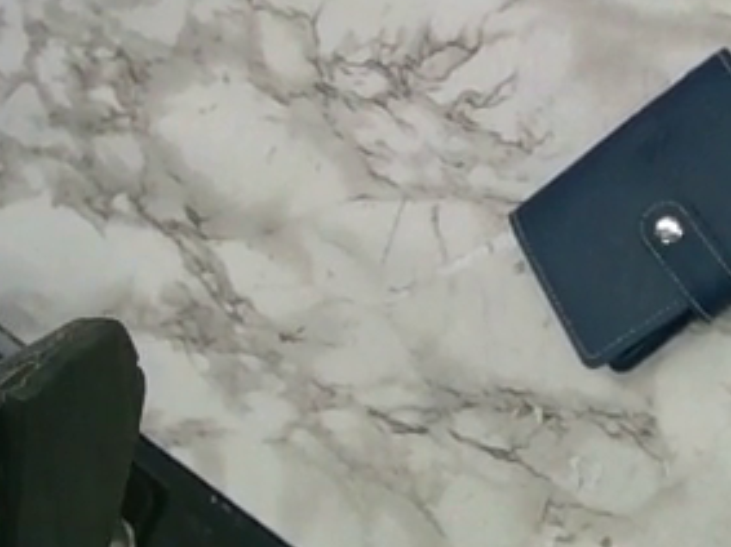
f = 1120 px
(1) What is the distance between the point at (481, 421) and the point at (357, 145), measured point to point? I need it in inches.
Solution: Approximately 5.5 in
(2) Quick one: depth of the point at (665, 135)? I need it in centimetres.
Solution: Approximately 39.5 cm
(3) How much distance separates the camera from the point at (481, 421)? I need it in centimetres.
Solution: Approximately 43.9 cm
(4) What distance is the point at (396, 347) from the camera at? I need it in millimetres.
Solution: Approximately 468 mm
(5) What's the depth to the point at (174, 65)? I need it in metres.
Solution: Approximately 0.581 m
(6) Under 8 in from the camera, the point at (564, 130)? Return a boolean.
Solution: False
